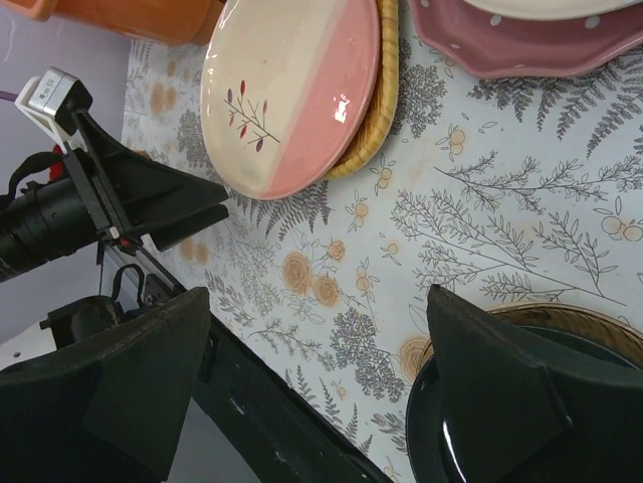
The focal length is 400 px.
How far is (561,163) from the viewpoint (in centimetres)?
22.5

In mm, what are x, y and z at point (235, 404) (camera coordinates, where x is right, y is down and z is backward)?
(-103, 188, -469)

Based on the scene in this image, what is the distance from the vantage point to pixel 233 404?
0.471 m

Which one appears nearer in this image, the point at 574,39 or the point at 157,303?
the point at 574,39

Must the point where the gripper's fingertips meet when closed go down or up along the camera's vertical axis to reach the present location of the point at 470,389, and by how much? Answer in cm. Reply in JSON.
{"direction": "down", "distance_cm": 2.0}

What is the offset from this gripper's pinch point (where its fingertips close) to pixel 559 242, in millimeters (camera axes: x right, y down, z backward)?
(140, -21, -79)

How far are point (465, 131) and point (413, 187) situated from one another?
2.07 inches

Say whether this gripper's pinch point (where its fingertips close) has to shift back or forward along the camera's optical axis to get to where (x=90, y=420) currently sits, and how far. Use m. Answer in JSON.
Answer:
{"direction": "back", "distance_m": 0.076}

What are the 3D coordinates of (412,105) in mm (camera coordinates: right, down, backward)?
(66, -103, -287)

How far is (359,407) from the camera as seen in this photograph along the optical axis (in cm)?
33.9

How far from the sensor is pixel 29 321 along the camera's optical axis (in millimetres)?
717

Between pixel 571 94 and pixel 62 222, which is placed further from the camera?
pixel 62 222

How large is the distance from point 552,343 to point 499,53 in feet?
0.663

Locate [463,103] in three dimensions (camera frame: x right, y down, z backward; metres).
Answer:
(0.094, -0.095, -0.262)

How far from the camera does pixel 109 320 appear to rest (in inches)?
18.22

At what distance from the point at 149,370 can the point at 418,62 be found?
270mm

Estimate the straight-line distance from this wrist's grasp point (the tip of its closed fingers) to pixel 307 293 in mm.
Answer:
226

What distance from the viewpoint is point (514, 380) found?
82 mm

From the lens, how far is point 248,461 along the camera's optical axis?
459mm

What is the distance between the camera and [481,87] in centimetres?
25.3

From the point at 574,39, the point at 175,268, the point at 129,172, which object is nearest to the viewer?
the point at 574,39

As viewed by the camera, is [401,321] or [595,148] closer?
[595,148]

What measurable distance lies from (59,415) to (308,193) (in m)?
0.312

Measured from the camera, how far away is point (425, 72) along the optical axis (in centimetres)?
27.9

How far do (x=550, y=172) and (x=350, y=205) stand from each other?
15.1 centimetres

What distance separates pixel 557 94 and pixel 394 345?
0.664 feet

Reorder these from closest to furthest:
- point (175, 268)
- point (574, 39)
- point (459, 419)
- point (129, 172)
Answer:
point (459, 419), point (574, 39), point (129, 172), point (175, 268)
